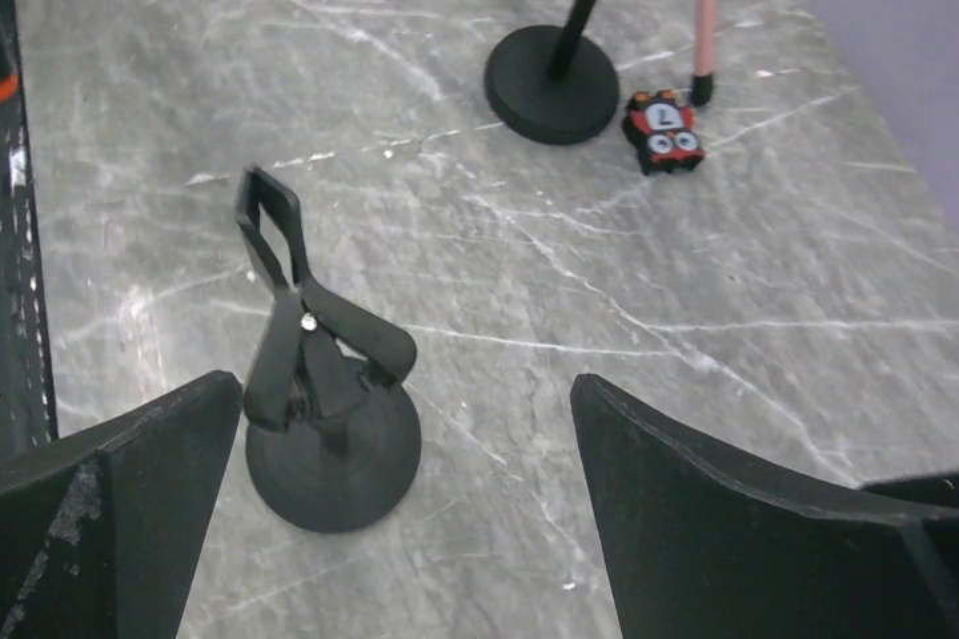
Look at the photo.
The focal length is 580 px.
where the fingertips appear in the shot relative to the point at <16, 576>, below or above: above
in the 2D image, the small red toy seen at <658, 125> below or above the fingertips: above
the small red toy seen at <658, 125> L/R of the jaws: right
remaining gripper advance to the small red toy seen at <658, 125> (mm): 337
